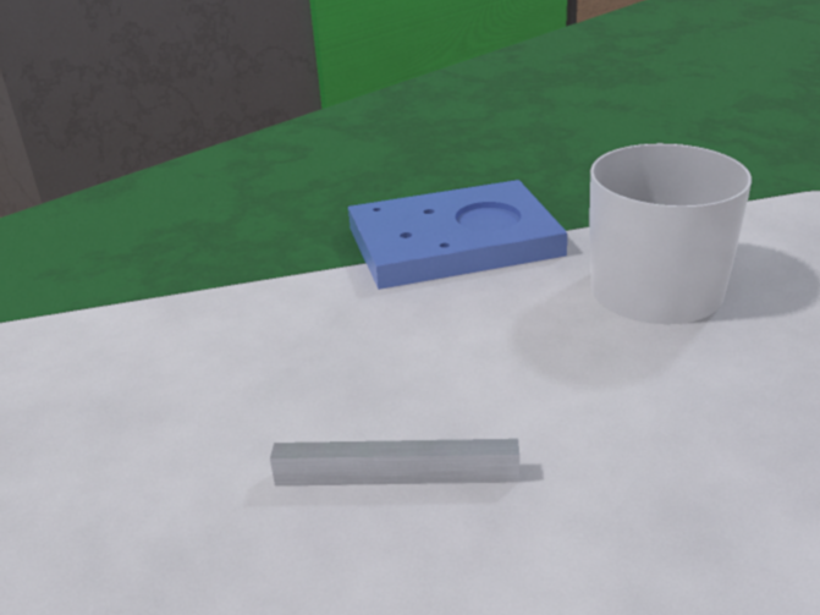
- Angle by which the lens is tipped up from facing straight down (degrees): 58
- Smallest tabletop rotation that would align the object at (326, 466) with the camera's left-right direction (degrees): 3
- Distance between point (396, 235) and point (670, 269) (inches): 5.6
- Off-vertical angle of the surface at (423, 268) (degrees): 0
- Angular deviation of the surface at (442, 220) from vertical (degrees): 90
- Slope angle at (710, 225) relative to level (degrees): 88
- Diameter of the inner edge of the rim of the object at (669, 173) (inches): 2.6
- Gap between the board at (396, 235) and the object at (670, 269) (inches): 0.8
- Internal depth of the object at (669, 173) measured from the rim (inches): 2.3
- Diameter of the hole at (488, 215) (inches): 1.4
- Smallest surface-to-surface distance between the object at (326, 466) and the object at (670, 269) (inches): 4.3
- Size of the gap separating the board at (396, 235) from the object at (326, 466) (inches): 5.0
